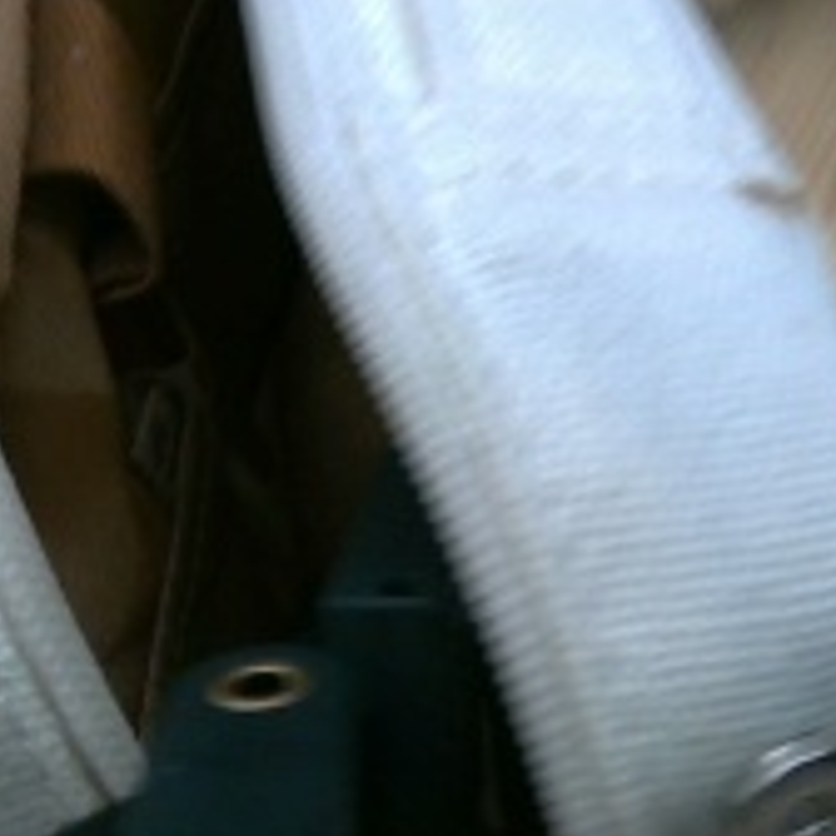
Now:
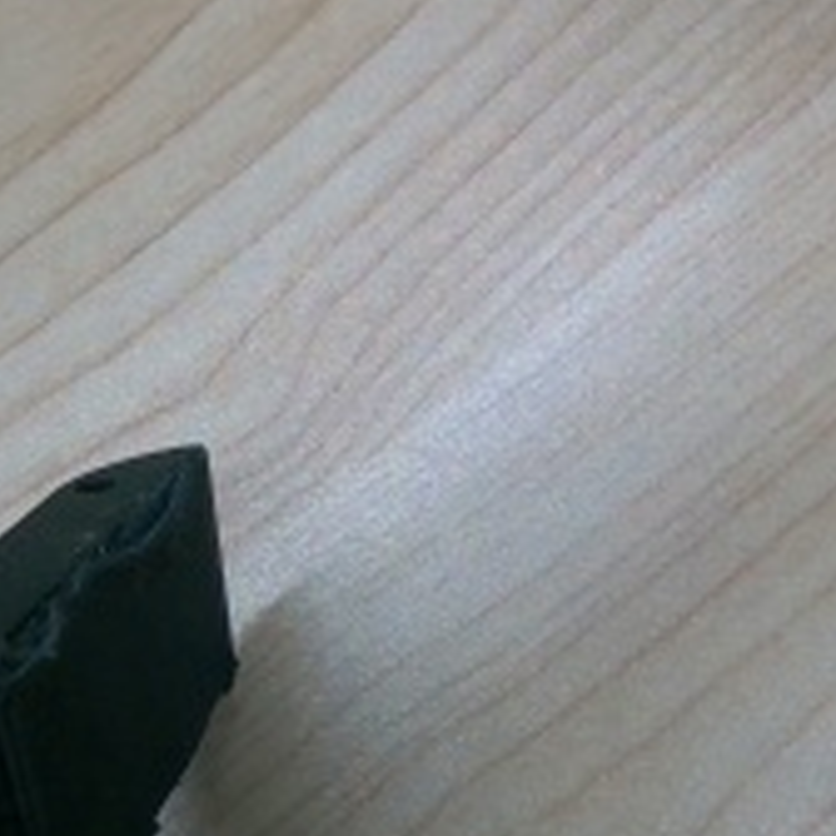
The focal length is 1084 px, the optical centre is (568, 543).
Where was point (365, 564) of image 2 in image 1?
out of view
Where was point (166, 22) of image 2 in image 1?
out of view
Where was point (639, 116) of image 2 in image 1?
out of view
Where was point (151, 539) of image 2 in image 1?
on the gripper
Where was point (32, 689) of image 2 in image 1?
on the gripper
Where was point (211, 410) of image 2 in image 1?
out of view
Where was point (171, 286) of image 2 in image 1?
out of view
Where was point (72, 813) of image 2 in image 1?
on the gripper
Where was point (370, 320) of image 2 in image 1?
out of view
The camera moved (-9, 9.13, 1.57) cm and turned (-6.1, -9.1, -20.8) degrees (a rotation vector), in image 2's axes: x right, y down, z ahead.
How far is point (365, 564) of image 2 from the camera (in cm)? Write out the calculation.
Match in image 1: out of view, so can't triangulate
Depth by eye ≈ 10.5 cm
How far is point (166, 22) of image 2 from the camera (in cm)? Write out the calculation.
Match in image 1: out of view, so can't triangulate
Depth by eye ≈ 13.6 cm
